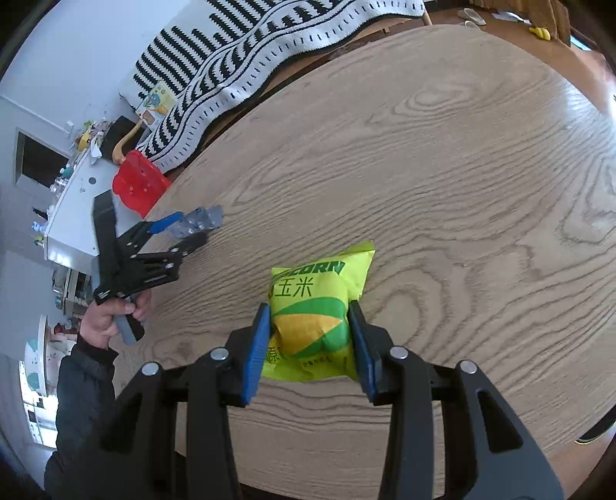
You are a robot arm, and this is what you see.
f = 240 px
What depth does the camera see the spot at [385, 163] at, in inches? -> About 7.2 in.
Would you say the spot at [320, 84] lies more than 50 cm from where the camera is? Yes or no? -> No.
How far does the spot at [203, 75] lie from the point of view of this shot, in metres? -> About 0.756 m.
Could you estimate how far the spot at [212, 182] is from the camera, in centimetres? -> About 34.2 cm.
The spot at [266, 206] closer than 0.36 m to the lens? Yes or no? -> Yes.
